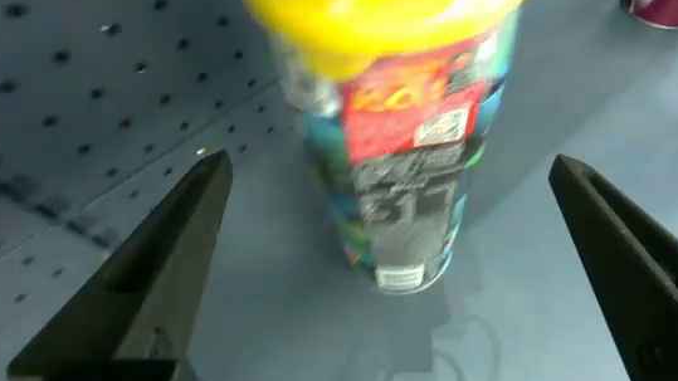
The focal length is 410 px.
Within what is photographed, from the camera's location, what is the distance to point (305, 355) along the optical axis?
24.0cm

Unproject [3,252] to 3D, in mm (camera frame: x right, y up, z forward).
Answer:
(-195, -36, 250)

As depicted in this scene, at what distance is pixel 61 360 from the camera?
0.067 m

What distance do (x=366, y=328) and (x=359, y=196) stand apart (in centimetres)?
12.2

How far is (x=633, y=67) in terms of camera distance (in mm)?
310

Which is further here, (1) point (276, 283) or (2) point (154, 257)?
(1) point (276, 283)

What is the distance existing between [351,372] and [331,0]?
206 millimetres

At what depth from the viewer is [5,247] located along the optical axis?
24.9 cm

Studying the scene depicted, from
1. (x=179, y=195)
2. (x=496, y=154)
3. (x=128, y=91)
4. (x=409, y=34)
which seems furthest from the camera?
(x=496, y=154)

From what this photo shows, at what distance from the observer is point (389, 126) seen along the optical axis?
0.114 meters

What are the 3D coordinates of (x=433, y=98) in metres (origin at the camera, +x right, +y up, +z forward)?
(0.025, 0.024, 0.106)

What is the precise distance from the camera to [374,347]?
9.30 inches

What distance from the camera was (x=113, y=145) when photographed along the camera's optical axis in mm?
249

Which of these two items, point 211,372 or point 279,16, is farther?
point 211,372

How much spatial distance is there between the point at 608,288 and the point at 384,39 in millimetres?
79

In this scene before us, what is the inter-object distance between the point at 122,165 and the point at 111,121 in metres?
0.034

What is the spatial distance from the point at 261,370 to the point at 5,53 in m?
0.199

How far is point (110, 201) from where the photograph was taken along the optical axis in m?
0.273

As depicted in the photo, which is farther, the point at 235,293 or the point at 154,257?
the point at 235,293

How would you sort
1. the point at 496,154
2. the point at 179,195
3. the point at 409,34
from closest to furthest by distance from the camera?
1. the point at 409,34
2. the point at 179,195
3. the point at 496,154

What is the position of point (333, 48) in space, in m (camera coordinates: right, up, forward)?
(-0.001, 0.030, 0.088)

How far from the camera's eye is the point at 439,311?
0.789 ft

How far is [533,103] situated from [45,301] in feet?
1.214
